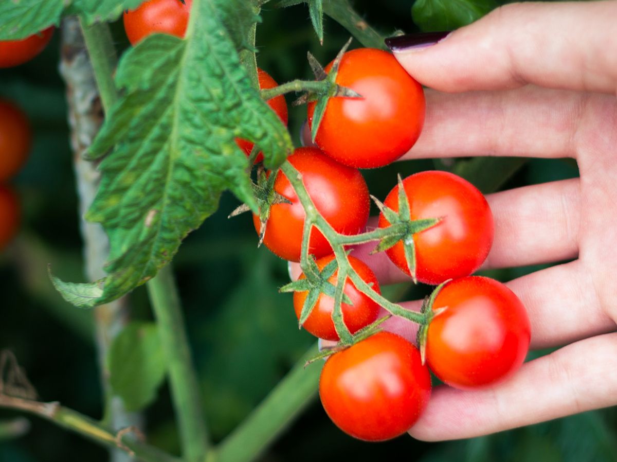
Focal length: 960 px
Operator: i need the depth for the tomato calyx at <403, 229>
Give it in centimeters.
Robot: Close to 21.7 centimeters.
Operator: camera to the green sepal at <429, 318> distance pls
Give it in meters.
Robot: The depth is 0.218 meters.
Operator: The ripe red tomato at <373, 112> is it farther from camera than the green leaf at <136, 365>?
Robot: no
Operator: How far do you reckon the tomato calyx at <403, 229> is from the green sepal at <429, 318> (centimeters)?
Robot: ~2.1 centimeters
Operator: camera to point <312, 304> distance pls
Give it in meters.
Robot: Its depth is about 0.215 meters.
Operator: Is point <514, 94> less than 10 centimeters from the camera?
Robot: no
